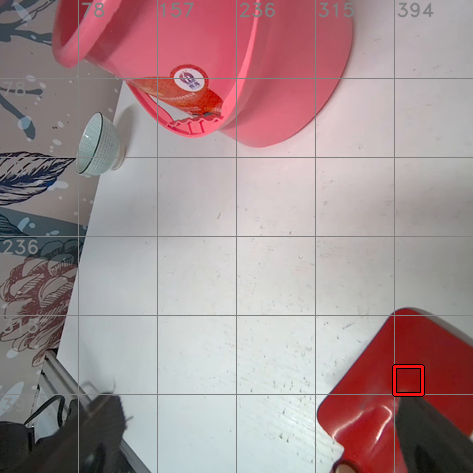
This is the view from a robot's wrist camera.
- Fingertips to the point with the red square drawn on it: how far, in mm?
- 113 millimeters.
